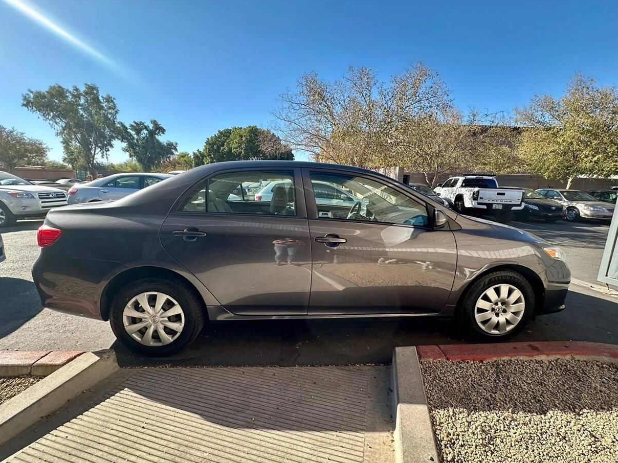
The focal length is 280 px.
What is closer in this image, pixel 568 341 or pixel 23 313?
pixel 568 341

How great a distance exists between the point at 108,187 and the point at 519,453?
10.2 metres

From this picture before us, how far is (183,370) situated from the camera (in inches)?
92.6

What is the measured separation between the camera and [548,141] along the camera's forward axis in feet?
58.5

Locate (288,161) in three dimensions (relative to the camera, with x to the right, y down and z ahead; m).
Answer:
(-0.20, -0.70, 2.80)

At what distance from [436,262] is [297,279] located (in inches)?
48.9

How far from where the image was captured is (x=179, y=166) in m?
48.7

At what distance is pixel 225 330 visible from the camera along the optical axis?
302cm

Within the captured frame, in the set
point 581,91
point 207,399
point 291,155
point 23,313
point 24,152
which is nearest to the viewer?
point 207,399

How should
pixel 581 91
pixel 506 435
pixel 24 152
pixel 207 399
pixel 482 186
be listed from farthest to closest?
pixel 24 152, pixel 581 91, pixel 482 186, pixel 207 399, pixel 506 435

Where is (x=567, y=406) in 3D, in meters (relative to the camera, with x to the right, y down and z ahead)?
(1.71, 1.15, 1.87)

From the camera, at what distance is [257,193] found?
2.91 metres

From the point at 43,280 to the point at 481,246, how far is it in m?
3.84

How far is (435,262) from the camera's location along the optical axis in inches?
99.0

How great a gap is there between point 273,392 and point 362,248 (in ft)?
4.32

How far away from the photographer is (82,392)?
2.03 meters

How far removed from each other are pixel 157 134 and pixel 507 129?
4461 centimetres

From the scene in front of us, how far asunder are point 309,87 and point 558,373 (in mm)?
16290

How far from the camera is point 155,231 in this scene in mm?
2353

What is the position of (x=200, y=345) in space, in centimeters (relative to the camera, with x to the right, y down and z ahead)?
(-105, 110, 277)

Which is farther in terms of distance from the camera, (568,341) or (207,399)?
(568,341)

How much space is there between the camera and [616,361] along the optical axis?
2271 mm

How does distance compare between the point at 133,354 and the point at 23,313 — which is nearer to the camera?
the point at 133,354
